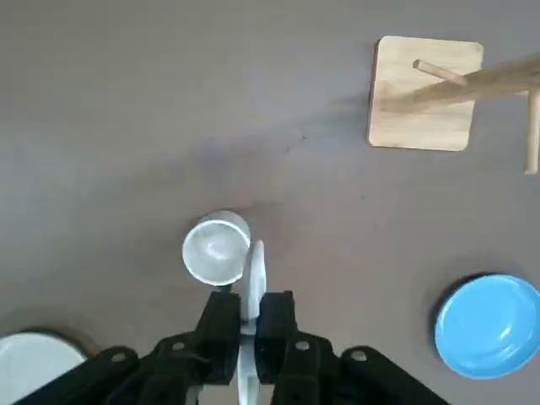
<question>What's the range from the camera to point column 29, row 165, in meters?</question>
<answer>0.50 m</answer>
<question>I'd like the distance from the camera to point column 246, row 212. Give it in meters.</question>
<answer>0.53 m</answer>
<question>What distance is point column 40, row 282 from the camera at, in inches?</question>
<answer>21 in</answer>
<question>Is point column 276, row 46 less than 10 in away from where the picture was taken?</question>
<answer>nope</answer>
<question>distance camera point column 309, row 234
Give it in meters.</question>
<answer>0.54 m</answer>
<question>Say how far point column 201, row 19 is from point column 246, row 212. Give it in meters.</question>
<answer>0.29 m</answer>
